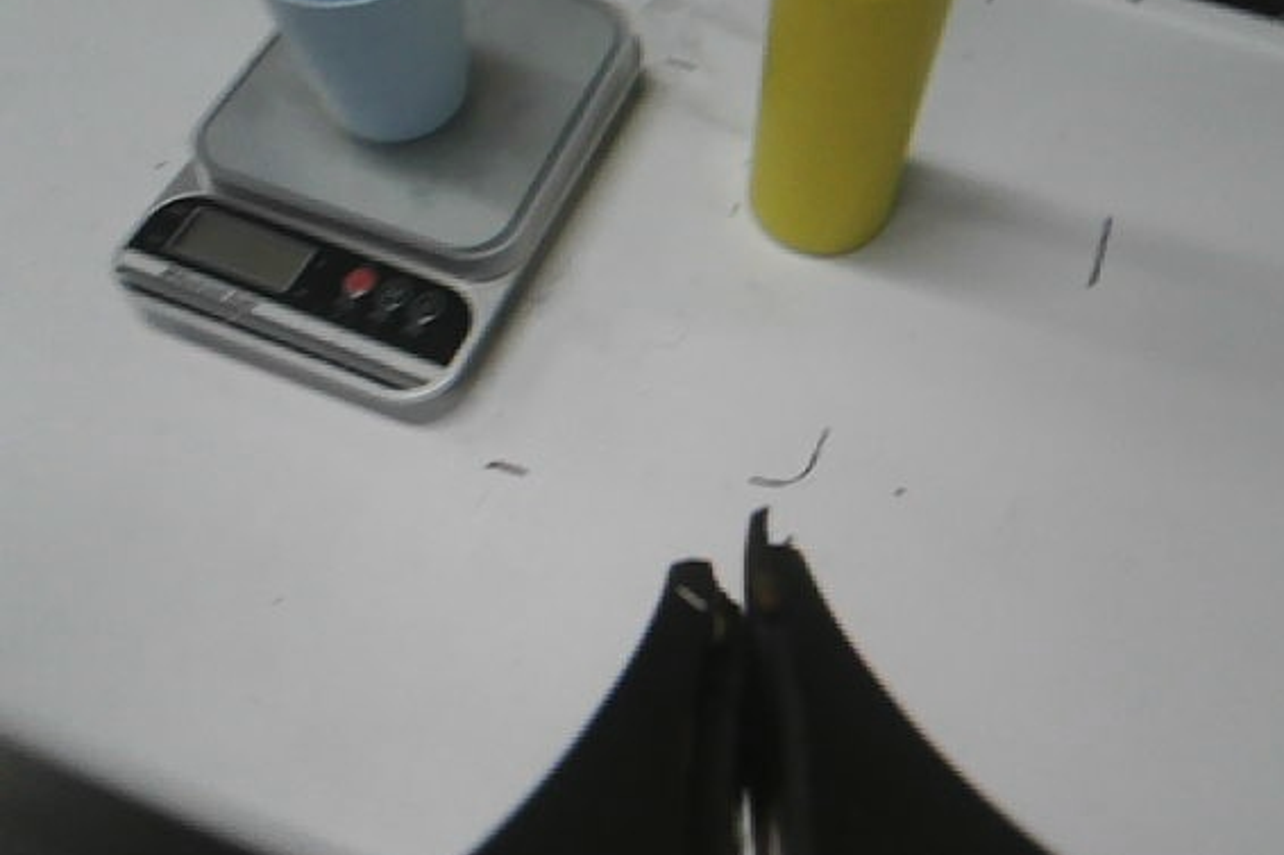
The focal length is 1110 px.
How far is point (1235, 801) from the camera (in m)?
0.370
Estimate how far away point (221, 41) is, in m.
0.525
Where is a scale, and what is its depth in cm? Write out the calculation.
Pixel: (355, 266)
Edges: (235, 79), (538, 253)
Size in the image = √((538 − 235)² + (253 − 79)²) = 349 px
Real size ≈ 14.7 cm
Depth = focal length × real size ÷ size in the image = 1110 × 14.7 ÷ 349 = 46.8 cm
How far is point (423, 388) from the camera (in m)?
0.413
